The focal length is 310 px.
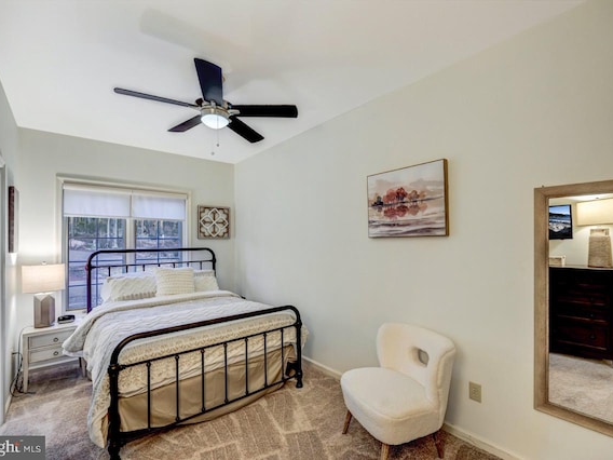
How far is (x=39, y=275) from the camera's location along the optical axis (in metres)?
3.10

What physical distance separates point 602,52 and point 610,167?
619 mm

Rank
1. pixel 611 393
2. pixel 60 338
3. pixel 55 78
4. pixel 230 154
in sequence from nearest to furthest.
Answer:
pixel 611 393
pixel 55 78
pixel 60 338
pixel 230 154

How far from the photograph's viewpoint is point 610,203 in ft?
5.12

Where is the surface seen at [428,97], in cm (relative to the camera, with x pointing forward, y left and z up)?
(235, -95, 102)

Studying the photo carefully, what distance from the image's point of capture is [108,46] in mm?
2060

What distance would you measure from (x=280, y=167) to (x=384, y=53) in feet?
6.83

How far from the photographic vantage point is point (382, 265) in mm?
2688

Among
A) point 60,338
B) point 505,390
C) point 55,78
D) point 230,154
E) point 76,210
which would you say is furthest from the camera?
point 230,154

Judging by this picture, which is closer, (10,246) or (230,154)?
(10,246)

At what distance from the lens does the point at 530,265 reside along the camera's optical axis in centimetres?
182

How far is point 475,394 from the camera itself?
2057mm

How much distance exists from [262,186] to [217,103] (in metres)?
2.13

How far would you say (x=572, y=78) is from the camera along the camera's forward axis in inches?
66.0

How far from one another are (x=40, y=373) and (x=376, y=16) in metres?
4.47

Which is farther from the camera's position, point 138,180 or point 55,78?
point 138,180

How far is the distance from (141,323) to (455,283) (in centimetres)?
244

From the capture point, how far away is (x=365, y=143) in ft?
9.31

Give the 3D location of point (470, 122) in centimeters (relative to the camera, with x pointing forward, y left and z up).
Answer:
(212, -114, 75)

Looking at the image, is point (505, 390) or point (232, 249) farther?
point (232, 249)

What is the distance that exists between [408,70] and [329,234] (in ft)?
5.38

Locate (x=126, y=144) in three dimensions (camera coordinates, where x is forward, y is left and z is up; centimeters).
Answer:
(399, 227, 109)

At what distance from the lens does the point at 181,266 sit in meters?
4.45
